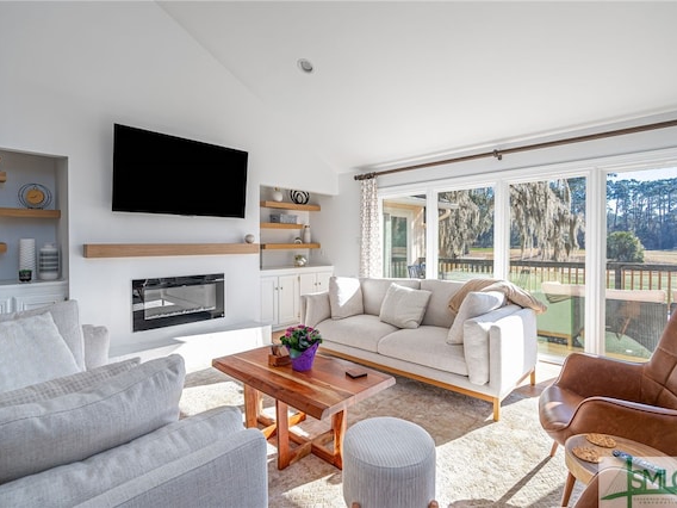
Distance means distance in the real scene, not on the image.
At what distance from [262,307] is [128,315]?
1.73 meters

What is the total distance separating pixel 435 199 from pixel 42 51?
14.3ft

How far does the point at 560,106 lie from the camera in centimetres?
353

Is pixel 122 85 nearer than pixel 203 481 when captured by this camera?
No

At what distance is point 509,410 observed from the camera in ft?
9.28

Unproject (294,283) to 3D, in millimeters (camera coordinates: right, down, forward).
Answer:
(-635, 427, 5514)

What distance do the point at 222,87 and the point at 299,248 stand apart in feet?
8.40

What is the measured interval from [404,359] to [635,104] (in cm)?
300

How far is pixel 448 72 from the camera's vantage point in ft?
11.5

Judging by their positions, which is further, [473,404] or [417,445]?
[473,404]

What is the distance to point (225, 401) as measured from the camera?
3028 millimetres

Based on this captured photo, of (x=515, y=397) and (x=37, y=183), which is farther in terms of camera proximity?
(x=37, y=183)

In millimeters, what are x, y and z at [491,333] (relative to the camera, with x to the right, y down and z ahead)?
(1084, 561, 2664)

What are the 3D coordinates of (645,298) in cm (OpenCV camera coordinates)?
(287, 42, 351)

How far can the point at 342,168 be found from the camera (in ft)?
19.3

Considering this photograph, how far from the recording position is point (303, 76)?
4.19 meters

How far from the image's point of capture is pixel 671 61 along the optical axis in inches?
112

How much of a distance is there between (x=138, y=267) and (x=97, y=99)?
1656 mm

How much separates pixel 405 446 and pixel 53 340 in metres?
1.71

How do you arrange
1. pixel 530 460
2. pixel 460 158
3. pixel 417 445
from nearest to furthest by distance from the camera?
pixel 417 445, pixel 530 460, pixel 460 158

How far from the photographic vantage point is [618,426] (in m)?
1.63

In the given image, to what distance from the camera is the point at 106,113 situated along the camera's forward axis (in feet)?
12.0

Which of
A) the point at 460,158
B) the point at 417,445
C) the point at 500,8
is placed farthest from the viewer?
the point at 460,158
